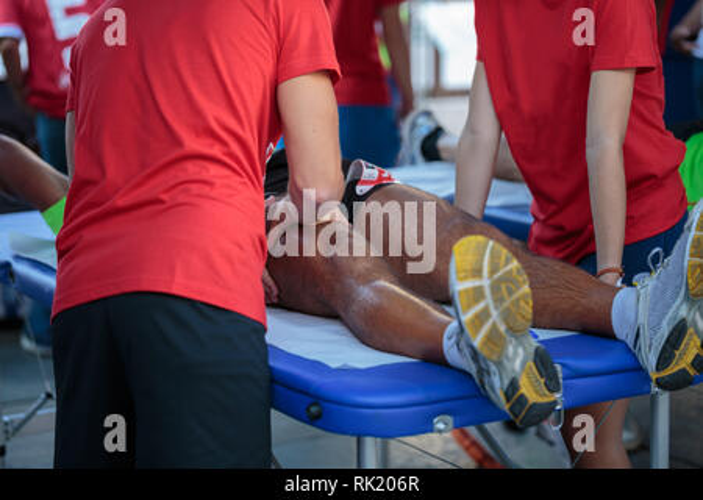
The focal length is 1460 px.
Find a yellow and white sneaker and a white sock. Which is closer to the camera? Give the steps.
Yellow and white sneaker: at (500, 330), depth ≈ 198.6 cm
White sock: at (625, 314), depth ≈ 225.4 cm
Comparison: 198.6 < 225.4
Answer: yellow and white sneaker
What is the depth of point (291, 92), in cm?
210.7
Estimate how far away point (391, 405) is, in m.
2.052
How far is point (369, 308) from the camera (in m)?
2.292
